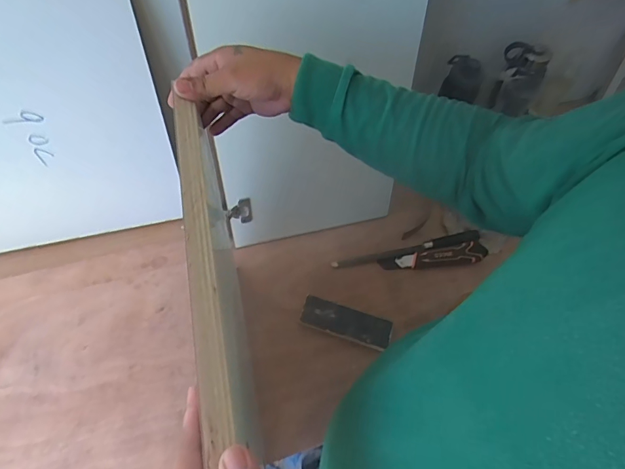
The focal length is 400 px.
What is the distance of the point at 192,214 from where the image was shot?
0.348m

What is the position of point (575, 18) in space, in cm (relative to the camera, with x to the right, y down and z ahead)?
(56.5, -46.4, 87.0)

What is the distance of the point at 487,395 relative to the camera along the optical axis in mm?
233

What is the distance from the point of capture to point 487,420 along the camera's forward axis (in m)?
0.227

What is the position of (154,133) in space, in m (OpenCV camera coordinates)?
(-0.283, -0.181, 0.725)

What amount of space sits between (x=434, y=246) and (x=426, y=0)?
462mm

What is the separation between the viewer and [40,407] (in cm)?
68.1

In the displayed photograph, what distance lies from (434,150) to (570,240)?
0.218 meters

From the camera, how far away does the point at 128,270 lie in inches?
32.03

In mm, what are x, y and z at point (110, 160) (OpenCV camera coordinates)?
(-373, -136, 747)

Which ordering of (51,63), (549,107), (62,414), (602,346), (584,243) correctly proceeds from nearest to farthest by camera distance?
(602,346) < (584,243) < (51,63) < (62,414) < (549,107)

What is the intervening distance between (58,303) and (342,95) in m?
0.678

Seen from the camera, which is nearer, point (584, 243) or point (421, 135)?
point (584, 243)

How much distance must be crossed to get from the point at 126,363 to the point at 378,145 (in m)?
0.597

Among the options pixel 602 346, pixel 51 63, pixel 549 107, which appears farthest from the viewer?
pixel 549 107

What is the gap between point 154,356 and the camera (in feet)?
2.383

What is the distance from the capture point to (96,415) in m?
0.683

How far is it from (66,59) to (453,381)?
0.682 meters

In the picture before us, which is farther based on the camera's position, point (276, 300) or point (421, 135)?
point (276, 300)

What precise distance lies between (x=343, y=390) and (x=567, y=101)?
3.182 feet

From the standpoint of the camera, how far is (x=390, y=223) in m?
0.886

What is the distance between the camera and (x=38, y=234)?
0.804 m
